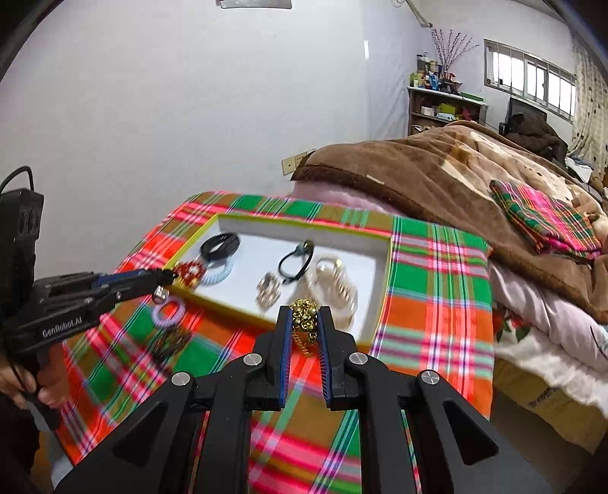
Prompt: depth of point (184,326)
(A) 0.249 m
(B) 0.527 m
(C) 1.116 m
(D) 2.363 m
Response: A

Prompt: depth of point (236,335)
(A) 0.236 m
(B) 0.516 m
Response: A

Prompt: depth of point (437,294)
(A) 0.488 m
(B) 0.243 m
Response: B

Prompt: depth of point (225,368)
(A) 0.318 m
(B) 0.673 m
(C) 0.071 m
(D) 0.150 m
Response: C

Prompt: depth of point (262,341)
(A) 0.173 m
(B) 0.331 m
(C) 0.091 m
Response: C

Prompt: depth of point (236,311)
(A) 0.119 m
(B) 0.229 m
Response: B

